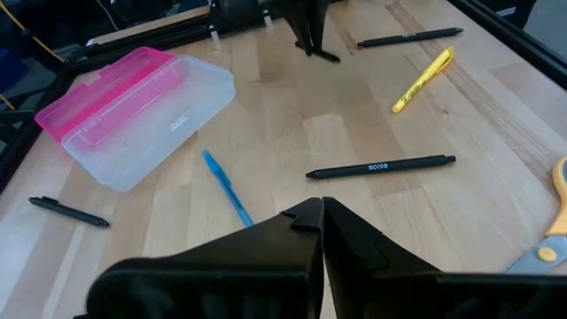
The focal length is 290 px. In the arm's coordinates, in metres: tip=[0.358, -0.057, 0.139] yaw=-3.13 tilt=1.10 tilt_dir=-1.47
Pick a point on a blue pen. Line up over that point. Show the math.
Blue pen: at (213, 165)
Going straight down, the gripper lands at: (335, 318)
Error right in the picture ≈ -0.123 m
Error up in the picture ≈ 0.165 m
Picture right, in the arm's axes = (cos(yaw), sin(yaw)) = (cos(-3.13), sin(-3.13)) = (-1.000, -0.012)
Picture up, in the arm's axes = (-sin(yaw), cos(yaw)) = (0.012, -1.000)
Move = error right * picture right + error up * picture up = -0.123 * (-1.000, -0.012) + 0.165 * (0.012, -1.000) = (0.125, -0.164) m
Goal = tip + move = (0.358, -0.057) + (0.125, -0.164) = (0.483, -0.221) m
Distance to move = sqrt(0.125^2 + (-0.164)^2) = 0.206 m
Lined up to begin with (within 0.02 m)? 0.206 >= 0.02, so no
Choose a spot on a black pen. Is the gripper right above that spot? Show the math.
Black pen: at (439, 159)
Going straight down, the gripper lands at: (335, 318)
Error right in the picture ≈ 0.116 m
Error up in the picture ≈ 0.130 m
Picture right, in the arm's axes = (cos(yaw), sin(yaw)) = (cos(-3.13), sin(-3.13)) = (-1.000, -0.012)
Picture up, in the arm's axes = (-sin(yaw), cos(yaw)) = (0.012, -1.000)
Move = error right * picture right + error up * picture up = 0.116 * (-1.000, -0.012) + 0.130 * (0.012, -1.000) = (-0.114, -0.131) m
Goal = tip + move = (0.358, -0.057) + (-0.114, -0.131) = (0.244, -0.188) m
Distance to move = sqrt((-0.114)^2 + (-0.131)^2) = 0.174 m
Lined up (within 0.02 m)? 0.174 >= 0.02, so no
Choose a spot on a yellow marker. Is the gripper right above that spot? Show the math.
Yellow marker: at (444, 58)
Going straight down, the gripper lands at: (335, 318)
Error right in the picture ≈ 0.171 m
Error up in the picture ≈ 0.284 m
Picture right, in the arm's axes = (cos(yaw), sin(yaw)) = (cos(-3.13), sin(-3.13)) = (-1.000, -0.012)
Picture up, in the arm's axes = (-sin(yaw), cos(yaw)) = (0.012, -1.000)
Move = error right * picture right + error up * picture up = 0.171 * (-1.000, -0.012) + 0.284 * (0.012, -1.000) = (-0.168, -0.286) m
Goal = tip + move = (0.358, -0.057) + (-0.168, -0.286) = (0.190, -0.343) m
Distance to move = sqrt((-0.168)^2 + (-0.286)^2) = 0.332 m
Lined up (within 0.02 m)? 0.332 >= 0.02, so no
